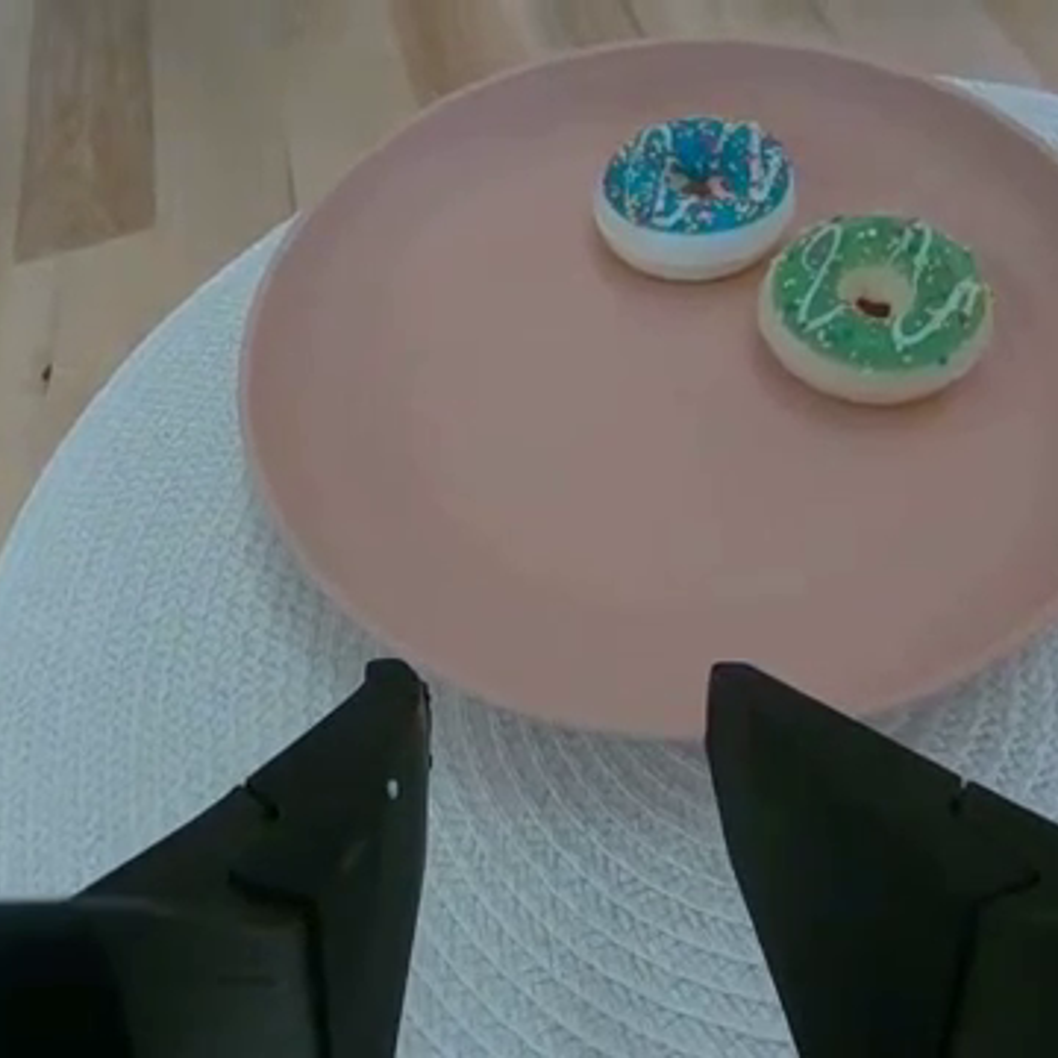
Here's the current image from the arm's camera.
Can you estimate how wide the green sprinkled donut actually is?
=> That'd be about 4.9 centimetres.
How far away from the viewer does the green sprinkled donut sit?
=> It's 21.9 centimetres away.
